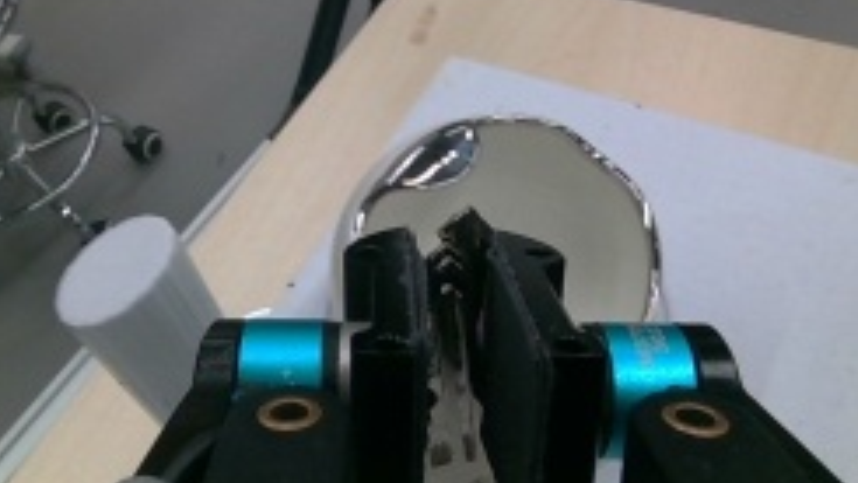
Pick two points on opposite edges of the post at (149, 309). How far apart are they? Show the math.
Actual size ≈ 1.8 cm
Edge pixels: (100, 356), (194, 268)
Size in pixels = √((194 - 100)² + (356 - 268)²) = 129 px
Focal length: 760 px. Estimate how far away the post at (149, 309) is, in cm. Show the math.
Distance = focal length · actual size / size in pixels = 760 · 1.8 / 129 = 10.6 cm
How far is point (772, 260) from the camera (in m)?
0.386
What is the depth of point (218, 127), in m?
1.447
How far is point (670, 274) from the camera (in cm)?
38.9
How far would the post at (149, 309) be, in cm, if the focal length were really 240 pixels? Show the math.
Distance = focal length · actual size / size in pixels = 240 · 1.8 / 129 = 3.3 cm
